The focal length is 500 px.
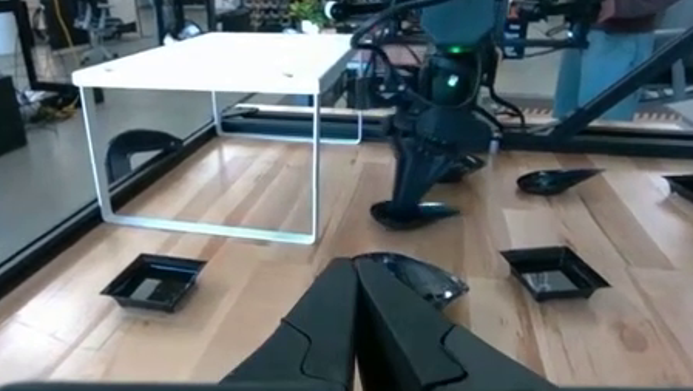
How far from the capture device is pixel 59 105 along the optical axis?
12.529ft

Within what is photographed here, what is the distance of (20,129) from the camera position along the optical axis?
129.52 inches

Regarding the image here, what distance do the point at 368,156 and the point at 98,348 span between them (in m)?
0.447

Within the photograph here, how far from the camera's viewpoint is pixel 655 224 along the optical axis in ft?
1.712

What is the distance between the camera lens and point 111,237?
478mm

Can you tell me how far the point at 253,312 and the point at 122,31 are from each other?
445.5cm

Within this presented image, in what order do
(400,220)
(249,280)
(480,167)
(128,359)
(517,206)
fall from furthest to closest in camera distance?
(480,167) → (517,206) → (400,220) → (249,280) → (128,359)

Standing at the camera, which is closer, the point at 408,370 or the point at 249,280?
the point at 408,370

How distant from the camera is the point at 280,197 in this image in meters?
0.575

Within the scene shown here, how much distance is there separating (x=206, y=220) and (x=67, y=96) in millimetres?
4087

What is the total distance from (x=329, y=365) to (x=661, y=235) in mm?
537

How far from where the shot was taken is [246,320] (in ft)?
1.209

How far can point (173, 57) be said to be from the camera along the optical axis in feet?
1.679

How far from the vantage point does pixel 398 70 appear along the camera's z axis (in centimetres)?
49.2

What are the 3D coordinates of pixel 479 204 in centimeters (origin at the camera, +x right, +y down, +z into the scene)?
(14.5, 1.0, 56.0)

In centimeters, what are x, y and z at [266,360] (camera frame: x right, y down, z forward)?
(-1.0, 2.1, 6.1)

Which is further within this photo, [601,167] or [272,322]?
[601,167]

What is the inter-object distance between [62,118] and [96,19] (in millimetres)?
859

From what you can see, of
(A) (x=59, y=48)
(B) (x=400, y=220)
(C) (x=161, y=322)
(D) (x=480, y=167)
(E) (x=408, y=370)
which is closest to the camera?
(E) (x=408, y=370)

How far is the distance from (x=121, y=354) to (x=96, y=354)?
0.017m

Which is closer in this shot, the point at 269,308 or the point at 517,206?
the point at 269,308

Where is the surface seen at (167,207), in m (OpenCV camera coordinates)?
(-0.199, 0.014, 0.543)

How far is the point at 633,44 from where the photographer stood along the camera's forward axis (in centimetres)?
167.0
